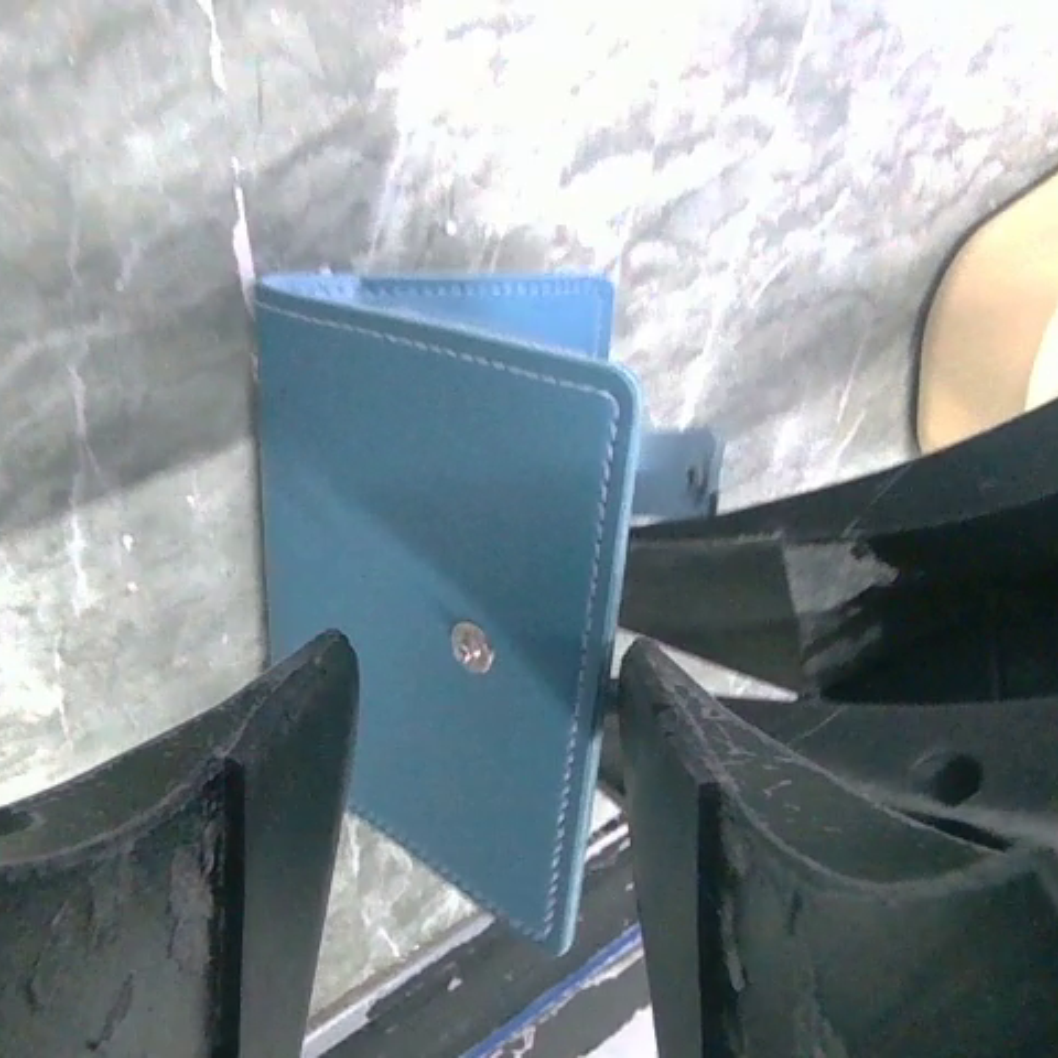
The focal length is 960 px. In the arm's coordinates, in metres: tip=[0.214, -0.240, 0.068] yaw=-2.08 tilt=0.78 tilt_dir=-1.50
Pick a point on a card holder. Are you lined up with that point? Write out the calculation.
Card holder: pixel (459, 474)
Spot straight below the gripper: (418, 596)
Offset right in the picture ≈ 0.005 m
Offset up in the picture ≈ 0.024 m
Picture right, in the arm's axes = (cos(yaw), sin(yaw)) = (cos(-2.08), sin(-2.08)) = (-0.487, -0.873)
Picture up, in the arm's axes = (-sin(yaw), cos(yaw)) = (0.873, -0.487)
Move = offset right * picture right + offset up * picture up = 0.005 * (-0.487, -0.873) + 0.024 * (0.873, -0.487) = (0.019, -0.016) m
Goal = tip + move = (0.214, -0.240) + (0.019, -0.016) = (0.233, -0.256) m
Length of the move = sqrt(0.019^2 + (-0.016)^2) = 0.025 m
Lined up (within 0.02 m)? 0.025 >= 0.02, so no
